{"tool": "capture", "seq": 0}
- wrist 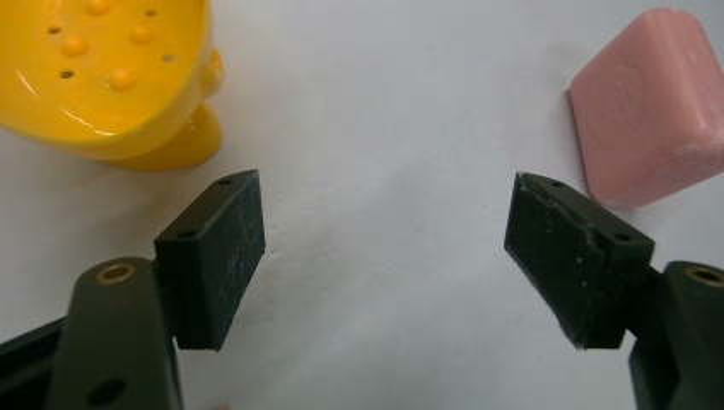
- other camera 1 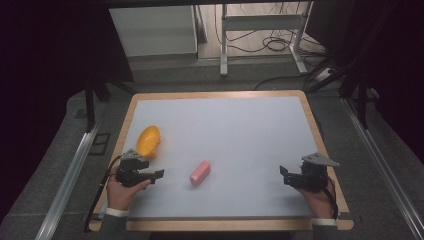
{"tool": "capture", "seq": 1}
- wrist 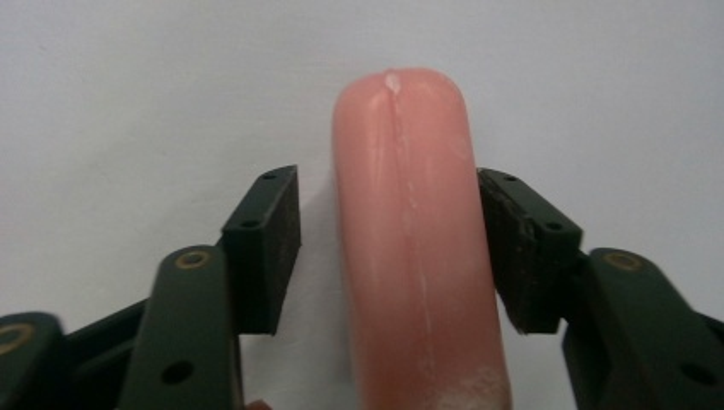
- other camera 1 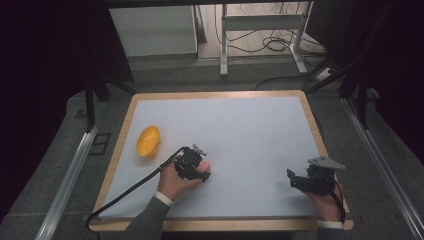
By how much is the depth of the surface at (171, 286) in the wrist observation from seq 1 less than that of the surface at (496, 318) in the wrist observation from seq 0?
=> 74 millimeters
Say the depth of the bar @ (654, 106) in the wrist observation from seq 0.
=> approx. 144 millimeters
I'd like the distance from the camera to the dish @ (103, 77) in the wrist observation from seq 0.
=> approx. 124 millimeters
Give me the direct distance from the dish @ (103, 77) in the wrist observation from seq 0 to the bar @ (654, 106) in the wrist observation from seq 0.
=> approx. 204 millimeters
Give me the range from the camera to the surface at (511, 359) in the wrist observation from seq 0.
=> approx. 134 millimeters
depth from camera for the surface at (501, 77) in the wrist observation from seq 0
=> approx. 197 millimeters
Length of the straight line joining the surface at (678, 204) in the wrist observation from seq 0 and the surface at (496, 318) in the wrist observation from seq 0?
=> approx. 126 millimeters
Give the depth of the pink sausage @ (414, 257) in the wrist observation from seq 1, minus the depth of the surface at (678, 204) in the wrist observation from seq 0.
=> -121 millimeters
